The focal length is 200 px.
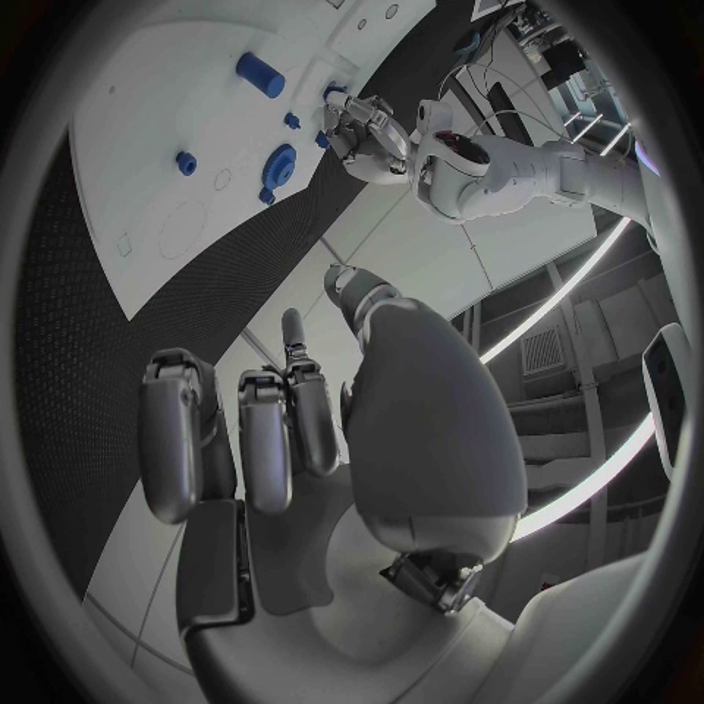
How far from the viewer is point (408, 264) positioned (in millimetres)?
1438

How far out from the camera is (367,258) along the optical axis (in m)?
1.50

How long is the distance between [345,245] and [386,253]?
329 mm

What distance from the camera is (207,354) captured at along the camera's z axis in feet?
1.83

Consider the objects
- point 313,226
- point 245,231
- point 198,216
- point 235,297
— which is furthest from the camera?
point 313,226

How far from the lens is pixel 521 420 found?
165.6 centimetres

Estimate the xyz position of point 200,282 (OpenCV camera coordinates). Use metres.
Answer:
(-0.249, -0.095, 0.272)

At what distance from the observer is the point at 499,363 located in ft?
6.94

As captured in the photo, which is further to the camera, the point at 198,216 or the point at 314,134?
the point at 314,134

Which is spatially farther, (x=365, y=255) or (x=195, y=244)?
(x=365, y=255)

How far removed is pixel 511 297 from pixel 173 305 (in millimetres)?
3312

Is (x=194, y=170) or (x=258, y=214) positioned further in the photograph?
(x=258, y=214)

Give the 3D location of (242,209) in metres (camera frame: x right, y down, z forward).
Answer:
(-0.157, -0.173, 0.244)

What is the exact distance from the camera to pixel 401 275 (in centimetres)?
148.2

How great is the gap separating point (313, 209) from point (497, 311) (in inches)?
116.42

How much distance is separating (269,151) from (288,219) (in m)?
0.29

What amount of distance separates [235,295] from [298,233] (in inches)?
12.32

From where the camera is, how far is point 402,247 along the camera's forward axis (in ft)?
4.60

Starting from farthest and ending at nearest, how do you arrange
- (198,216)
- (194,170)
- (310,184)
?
(310,184) → (198,216) → (194,170)

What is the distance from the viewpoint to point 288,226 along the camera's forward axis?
20.10 inches

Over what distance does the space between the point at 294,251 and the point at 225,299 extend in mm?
456

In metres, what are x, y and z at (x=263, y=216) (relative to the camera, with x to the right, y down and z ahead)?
(-0.164, -0.214, 0.332)

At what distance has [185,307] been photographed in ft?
0.88
